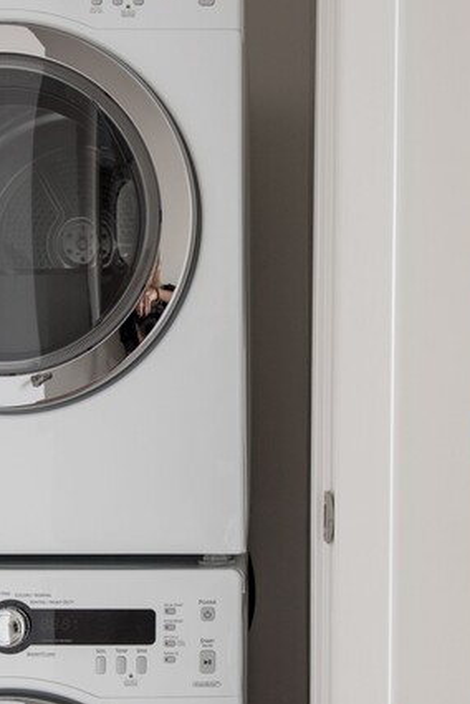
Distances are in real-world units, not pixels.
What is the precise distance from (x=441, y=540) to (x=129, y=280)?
0.53m

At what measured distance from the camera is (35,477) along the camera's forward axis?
1.55 metres

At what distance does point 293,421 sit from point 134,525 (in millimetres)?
858

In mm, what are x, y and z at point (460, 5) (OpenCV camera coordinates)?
(235, -354, 1319)

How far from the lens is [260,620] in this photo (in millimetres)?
2351

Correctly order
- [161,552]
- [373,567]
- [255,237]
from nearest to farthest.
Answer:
1. [373,567]
2. [161,552]
3. [255,237]

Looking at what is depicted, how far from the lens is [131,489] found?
154cm

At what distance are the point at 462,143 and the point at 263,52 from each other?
3.86ft

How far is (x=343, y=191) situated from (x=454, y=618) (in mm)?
460

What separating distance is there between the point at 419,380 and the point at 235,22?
1.81 feet

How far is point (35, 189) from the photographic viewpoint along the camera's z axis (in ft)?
5.26

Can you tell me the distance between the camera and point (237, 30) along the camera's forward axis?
62.6 inches

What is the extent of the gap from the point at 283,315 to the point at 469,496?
3.76 ft

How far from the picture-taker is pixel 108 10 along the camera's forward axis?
1.58 m

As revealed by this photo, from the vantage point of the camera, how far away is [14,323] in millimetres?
1578

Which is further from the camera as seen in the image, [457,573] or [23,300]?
[23,300]

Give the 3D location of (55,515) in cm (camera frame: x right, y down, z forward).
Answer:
(-23, 21, 155)

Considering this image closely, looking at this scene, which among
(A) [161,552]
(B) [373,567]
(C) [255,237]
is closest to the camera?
(B) [373,567]

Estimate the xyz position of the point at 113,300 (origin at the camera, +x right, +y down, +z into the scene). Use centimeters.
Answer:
(-15, -6, 157)

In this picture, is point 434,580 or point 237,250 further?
point 237,250

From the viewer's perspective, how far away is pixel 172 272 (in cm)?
154

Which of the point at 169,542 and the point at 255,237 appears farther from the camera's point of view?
the point at 255,237

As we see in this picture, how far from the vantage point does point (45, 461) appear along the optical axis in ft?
5.09
